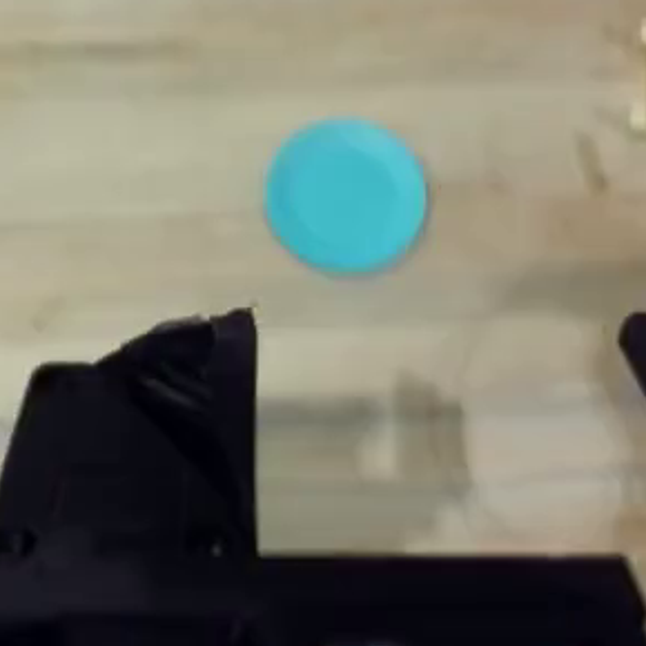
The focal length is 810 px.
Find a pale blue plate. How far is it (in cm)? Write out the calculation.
Pixel: (344, 177)
Opposite edges: (266, 196), (426, 196)
Size in pixels = 426 - 266 = 160 px
True size ≈ 11.5 cm
Distance from the camera = focal length * true size / size in pixels = 810 * 11.5 / 160 = 58.2 cm
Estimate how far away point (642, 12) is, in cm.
62.5
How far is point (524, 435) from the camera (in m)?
0.56
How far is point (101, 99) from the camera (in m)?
0.60
